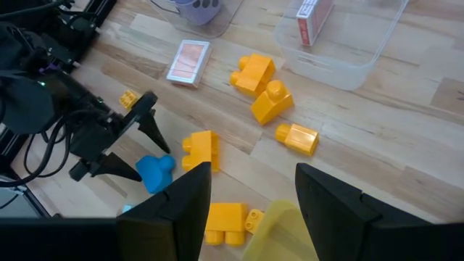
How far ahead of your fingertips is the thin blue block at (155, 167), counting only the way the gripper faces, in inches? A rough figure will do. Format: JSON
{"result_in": 10}
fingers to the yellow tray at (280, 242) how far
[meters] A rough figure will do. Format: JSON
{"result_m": 0.27}
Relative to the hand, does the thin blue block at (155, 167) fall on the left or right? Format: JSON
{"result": "left"}
